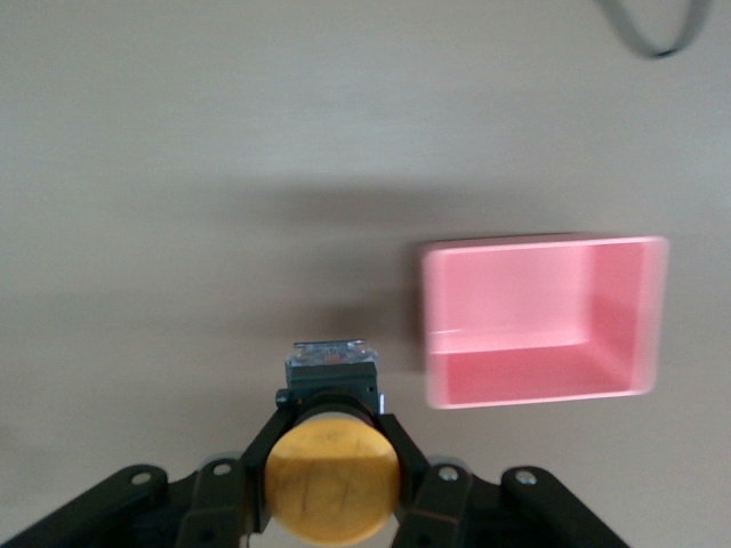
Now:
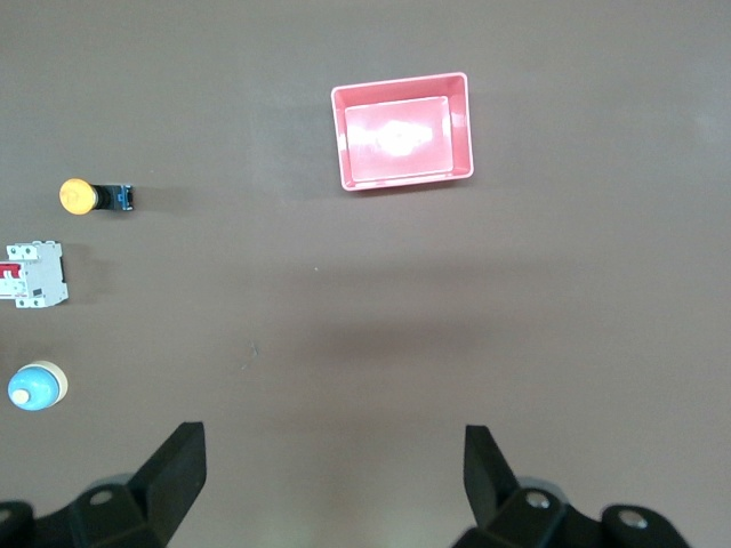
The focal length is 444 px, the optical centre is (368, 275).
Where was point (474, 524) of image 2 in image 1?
on the gripper
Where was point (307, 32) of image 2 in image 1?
[381, 125]
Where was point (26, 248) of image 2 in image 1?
out of view
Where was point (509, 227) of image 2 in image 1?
[648, 419]
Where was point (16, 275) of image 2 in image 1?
out of view
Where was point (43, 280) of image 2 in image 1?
out of view
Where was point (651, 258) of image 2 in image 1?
out of view
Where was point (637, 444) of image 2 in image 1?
out of view
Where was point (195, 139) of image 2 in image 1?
[188, 280]
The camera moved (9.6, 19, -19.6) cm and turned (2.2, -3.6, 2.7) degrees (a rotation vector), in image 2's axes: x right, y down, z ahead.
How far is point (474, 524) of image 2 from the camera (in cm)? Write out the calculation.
In image 1: it moves with the camera, so can't triangulate
Depth ≈ 63.8 cm
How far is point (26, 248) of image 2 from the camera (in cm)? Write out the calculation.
In image 1: out of view, so can't triangulate
Depth ≈ 51.6 cm
